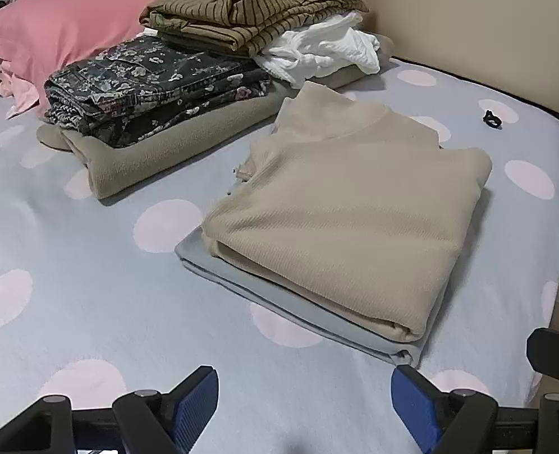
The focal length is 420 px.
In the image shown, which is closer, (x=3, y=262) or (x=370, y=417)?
(x=370, y=417)

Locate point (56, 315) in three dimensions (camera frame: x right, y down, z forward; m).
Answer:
(-0.192, 0.070, 0.317)

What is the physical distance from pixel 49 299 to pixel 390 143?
13.25 inches

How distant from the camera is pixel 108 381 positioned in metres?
0.269

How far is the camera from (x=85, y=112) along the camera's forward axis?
0.410 meters

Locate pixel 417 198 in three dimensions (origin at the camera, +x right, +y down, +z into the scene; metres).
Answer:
(0.103, -0.023, 0.303)

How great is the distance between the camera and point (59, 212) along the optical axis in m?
0.427

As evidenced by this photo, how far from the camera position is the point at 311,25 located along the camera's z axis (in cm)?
51.2

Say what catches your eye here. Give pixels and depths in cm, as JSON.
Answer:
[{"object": "spotted bedsheet", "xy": [24, 247], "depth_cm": 38.7}, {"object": "pink pillow", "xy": [64, 28], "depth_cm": 60.2}, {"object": "folded grey garment", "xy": [305, 312], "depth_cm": 30.0}]

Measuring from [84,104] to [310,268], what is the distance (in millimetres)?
325

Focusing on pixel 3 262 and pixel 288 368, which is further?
pixel 3 262

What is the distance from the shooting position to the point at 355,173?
1.058ft

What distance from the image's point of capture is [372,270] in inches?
10.55

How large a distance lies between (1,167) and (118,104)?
11.17 inches

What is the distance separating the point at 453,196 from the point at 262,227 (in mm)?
148

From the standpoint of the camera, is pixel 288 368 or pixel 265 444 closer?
pixel 265 444

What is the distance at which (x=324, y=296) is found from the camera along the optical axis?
10.99 inches

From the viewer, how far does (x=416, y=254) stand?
10.71 inches
